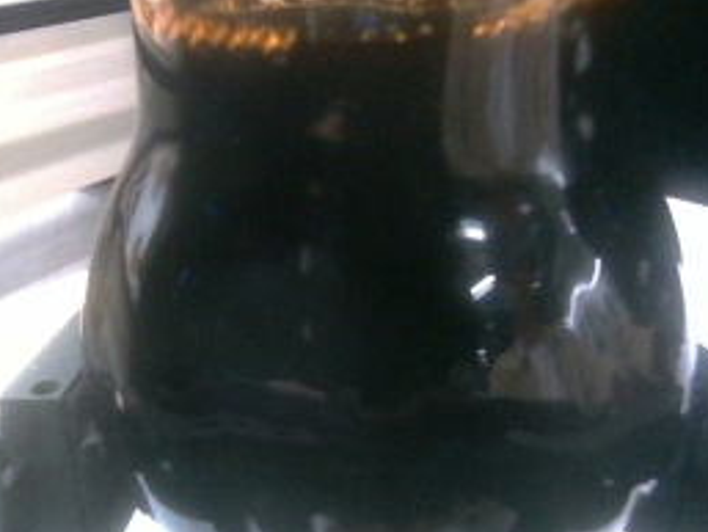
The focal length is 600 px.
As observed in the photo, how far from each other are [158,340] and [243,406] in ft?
0.037

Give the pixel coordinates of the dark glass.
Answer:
[373,293]

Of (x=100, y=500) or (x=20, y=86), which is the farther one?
(x=20, y=86)

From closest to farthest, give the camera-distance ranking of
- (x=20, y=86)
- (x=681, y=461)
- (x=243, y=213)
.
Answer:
(x=243, y=213) < (x=681, y=461) < (x=20, y=86)

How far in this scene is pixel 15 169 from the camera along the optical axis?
1.331m

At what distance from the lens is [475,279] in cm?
5.6

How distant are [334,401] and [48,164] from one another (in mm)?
1558

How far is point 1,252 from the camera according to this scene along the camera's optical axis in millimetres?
1635

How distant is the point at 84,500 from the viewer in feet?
0.230

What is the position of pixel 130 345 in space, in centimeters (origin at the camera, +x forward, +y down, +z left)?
(6.2, 0.9, 2.4)

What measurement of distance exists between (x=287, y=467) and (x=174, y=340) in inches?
0.69

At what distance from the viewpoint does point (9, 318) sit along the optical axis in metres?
0.348

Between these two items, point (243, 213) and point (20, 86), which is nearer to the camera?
point (243, 213)

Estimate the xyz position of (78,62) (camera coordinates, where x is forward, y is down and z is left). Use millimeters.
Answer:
(1388, -491, 663)

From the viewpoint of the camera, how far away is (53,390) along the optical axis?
7.1 cm

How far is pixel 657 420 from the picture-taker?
0.221ft

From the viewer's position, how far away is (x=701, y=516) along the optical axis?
0.077 meters

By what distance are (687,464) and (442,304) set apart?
43mm
